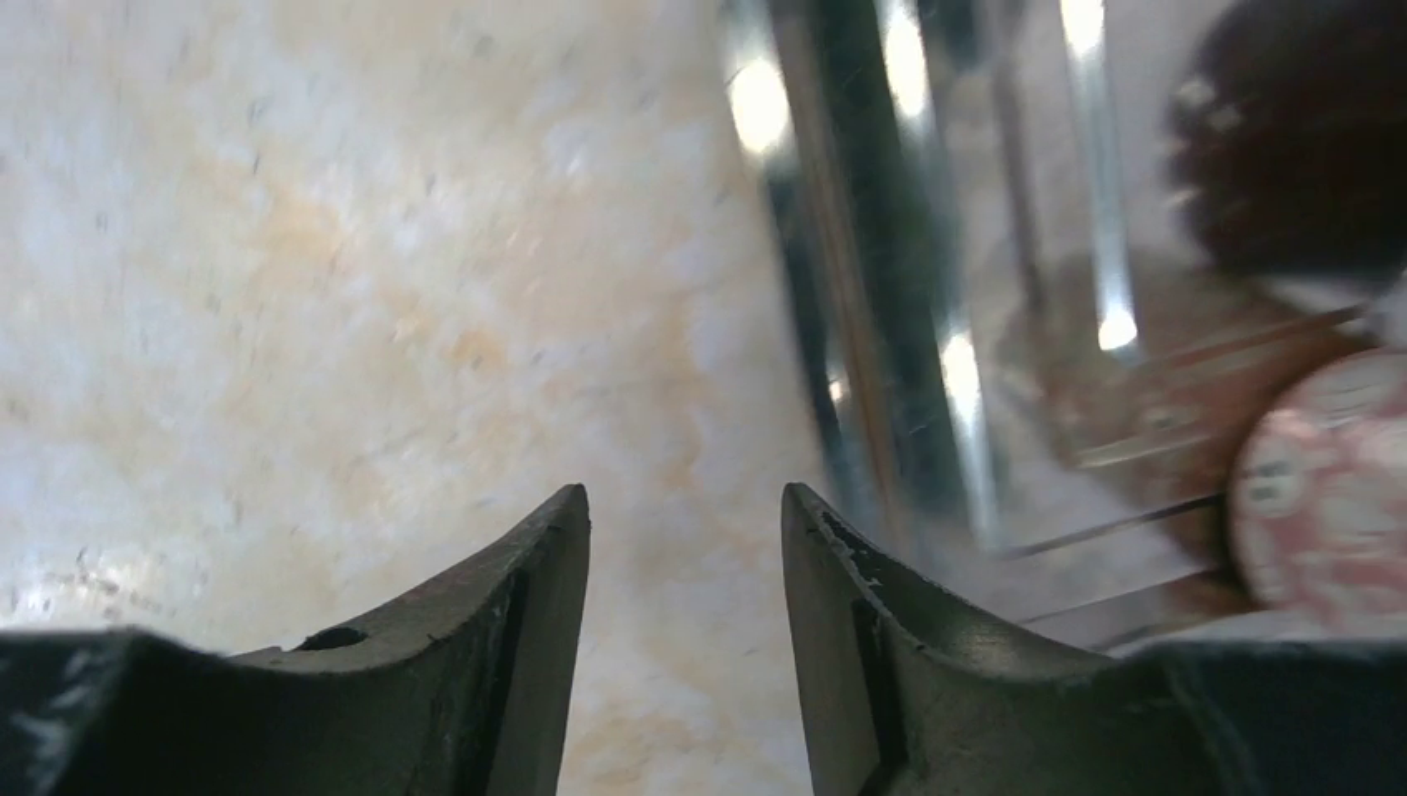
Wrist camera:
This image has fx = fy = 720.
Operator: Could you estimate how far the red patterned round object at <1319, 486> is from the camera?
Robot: around 16.8 cm
